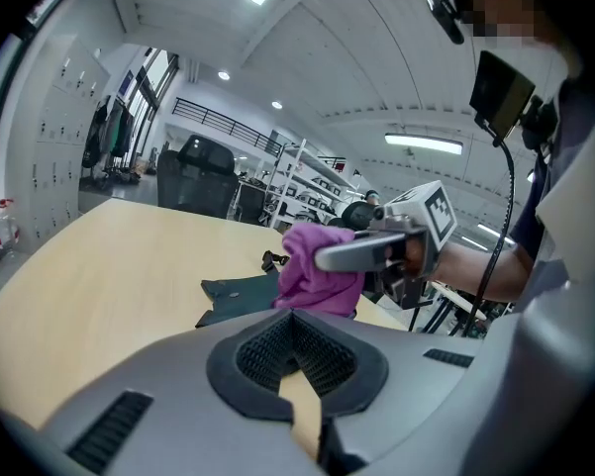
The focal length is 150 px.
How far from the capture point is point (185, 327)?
0.624 feet

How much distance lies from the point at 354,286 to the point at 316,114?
365.5 cm

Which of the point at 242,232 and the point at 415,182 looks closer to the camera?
the point at 242,232

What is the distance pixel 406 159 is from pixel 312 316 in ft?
13.77

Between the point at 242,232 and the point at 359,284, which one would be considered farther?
the point at 242,232

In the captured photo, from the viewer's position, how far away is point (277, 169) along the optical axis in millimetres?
2607

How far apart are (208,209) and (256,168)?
14.946 ft

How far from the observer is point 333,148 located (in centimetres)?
368.1

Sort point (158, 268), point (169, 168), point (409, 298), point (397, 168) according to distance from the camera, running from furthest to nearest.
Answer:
point (397, 168), point (169, 168), point (158, 268), point (409, 298)

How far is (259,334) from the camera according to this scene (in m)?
0.07

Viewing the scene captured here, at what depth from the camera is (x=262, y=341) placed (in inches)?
2.87

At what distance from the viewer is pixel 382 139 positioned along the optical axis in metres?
2.53

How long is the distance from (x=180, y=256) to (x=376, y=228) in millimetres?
469

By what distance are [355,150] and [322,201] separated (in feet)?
6.03

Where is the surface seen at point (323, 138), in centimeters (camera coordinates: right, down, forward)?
(68.3, -257.0, 341.0)

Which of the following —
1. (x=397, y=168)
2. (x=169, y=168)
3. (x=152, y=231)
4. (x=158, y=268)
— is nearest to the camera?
(x=158, y=268)

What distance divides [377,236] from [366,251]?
38mm

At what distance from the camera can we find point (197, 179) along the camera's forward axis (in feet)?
2.37

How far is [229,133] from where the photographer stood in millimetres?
4362

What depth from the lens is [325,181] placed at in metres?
3.00

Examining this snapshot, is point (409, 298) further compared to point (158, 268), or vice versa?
point (158, 268)

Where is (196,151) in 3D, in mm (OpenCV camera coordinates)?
(-539, -467, 641)

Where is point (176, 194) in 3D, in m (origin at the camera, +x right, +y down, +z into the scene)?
(-0.660, -0.240, 0.663)
